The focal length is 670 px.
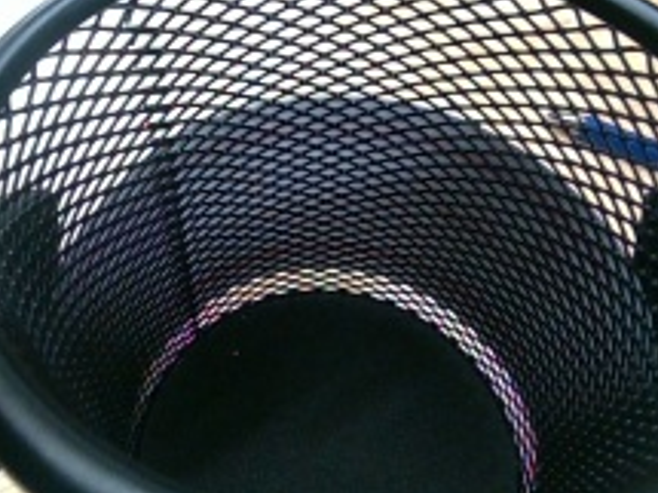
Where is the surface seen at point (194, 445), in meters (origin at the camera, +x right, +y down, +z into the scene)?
(-0.026, 0.038, 0.128)

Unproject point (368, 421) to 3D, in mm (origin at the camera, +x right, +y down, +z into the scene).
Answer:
(8, 35, 136)

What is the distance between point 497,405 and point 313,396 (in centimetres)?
3.8

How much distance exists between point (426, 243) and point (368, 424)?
1.61 inches

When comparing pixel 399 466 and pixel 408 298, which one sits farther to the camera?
pixel 408 298

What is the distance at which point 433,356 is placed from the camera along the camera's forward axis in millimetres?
150

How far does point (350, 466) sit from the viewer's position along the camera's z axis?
127mm

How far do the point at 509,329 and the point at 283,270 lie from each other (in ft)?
0.170

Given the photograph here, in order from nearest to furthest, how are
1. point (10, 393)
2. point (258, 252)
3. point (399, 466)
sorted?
point (10, 393)
point (399, 466)
point (258, 252)

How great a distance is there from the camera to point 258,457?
0.127m

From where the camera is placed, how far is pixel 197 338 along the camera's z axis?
0.488ft

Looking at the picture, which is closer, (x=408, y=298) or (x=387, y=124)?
(x=387, y=124)

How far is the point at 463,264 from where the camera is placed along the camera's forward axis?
14.5 centimetres

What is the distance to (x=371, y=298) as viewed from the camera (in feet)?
0.530

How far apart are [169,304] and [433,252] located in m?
0.058

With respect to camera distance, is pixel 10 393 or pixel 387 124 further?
pixel 387 124

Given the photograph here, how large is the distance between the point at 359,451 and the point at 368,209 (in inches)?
1.99

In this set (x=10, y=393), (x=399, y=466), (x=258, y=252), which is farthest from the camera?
(x=258, y=252)

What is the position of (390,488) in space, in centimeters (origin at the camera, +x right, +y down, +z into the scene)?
(1.1, 4.5, 12.4)

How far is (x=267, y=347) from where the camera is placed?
149mm

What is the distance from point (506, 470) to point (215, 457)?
0.183ft

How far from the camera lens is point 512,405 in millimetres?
138

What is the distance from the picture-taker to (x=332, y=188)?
14.3 cm
